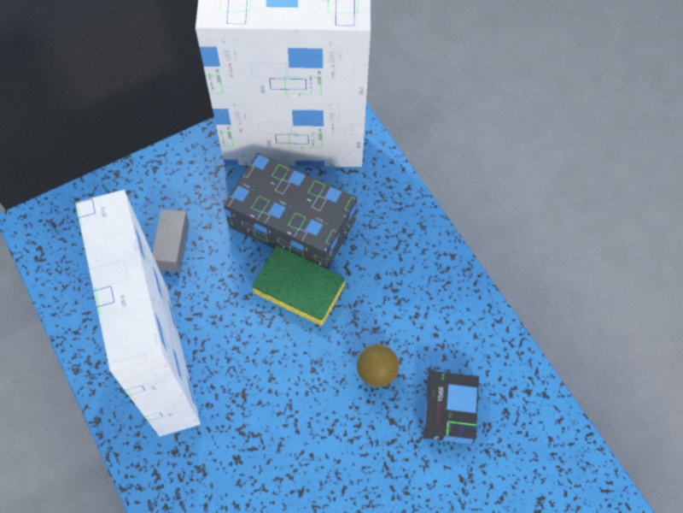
Of the ball located at [377, 365] and the box located at [136, 314], which one is farther from the camera?
(1) the ball (2) the box
1
Give the depth of the surface at [587, 307] relative to the camera.
(1) 18.4 m (2) 2.0 m (3) 4.2 m (4) 8.8 m
2
Q: distance between the surface at [101, 34] and the box located at [136, 314]?
(1) 0.6 m (2) 0.3 m
1
